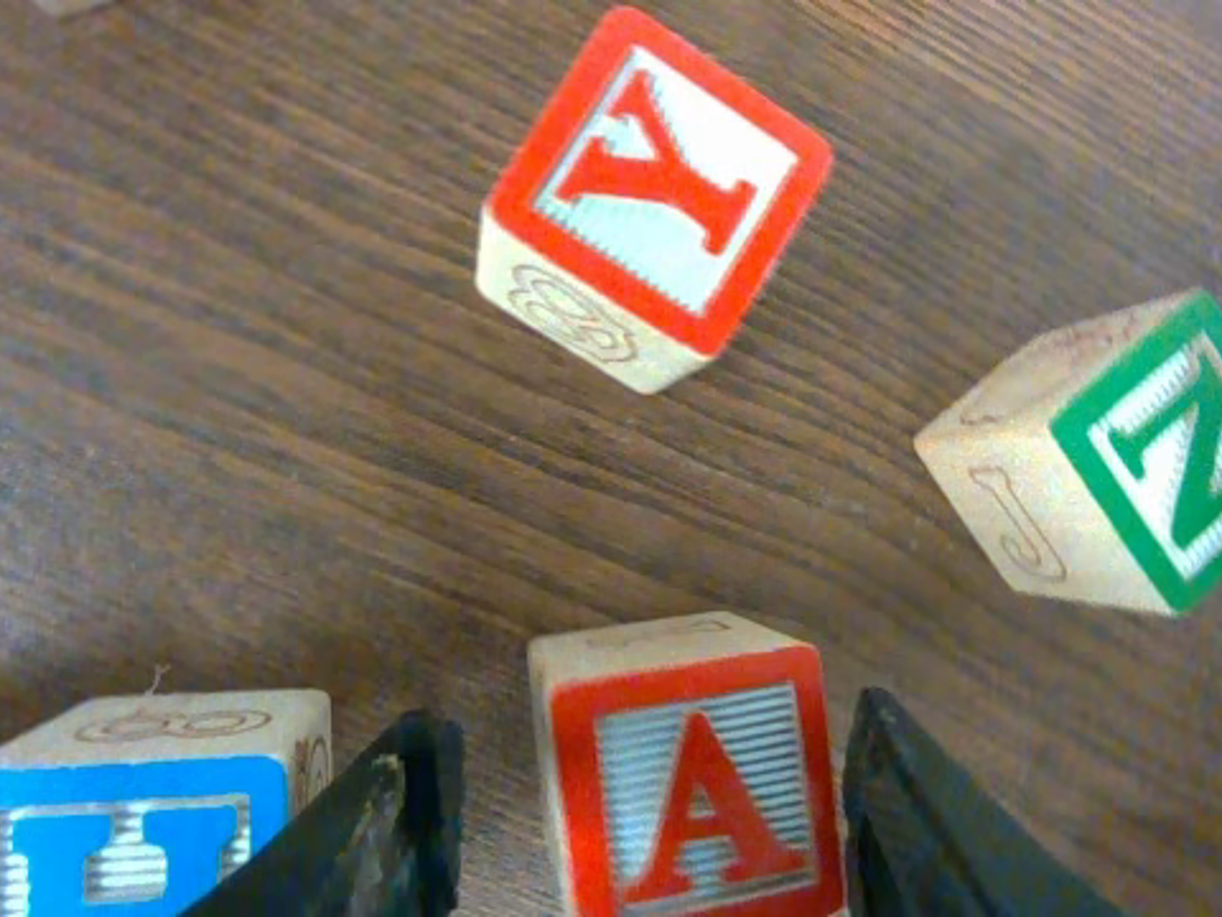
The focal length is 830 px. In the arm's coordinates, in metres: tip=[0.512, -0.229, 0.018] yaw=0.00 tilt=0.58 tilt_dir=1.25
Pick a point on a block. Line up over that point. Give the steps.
Block: pixel (655, 192)
Spot straight below the gripper: (615, 753)
Error right in the picture ≈ 0.002 m
Error up in the picture ≈ 0.063 m
Picture right, in the arm's axes = (cos(yaw), sin(yaw)) = (cos(0.00), sin(0.00)) = (1.000, 0.000)
Picture up, in the arm's axes = (-sin(yaw), cos(yaw)) = (0.000, 1.000)
Move = error right × picture right + error up × picture up = 0.002 × (1.000, 0.000) + 0.063 × (0.000, 1.000) = (0.002, 0.063) m
Target = tip + move = (0.512, -0.229) + (0.002, 0.063) = (0.514, -0.166) m
Length of the move = √(0.002² + 0.063²) = 0.063 m
Already lined up (within 0.02 m)? 0.063 ≥ 0.02, so no
